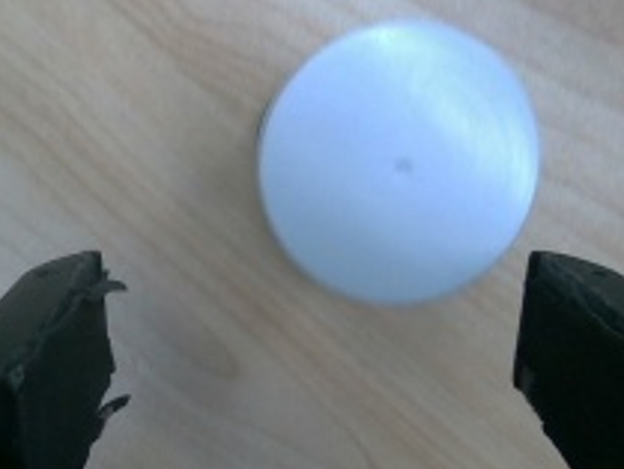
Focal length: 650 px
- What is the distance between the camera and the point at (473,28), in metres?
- ~0.142 m
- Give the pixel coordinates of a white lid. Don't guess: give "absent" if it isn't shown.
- (398,162)
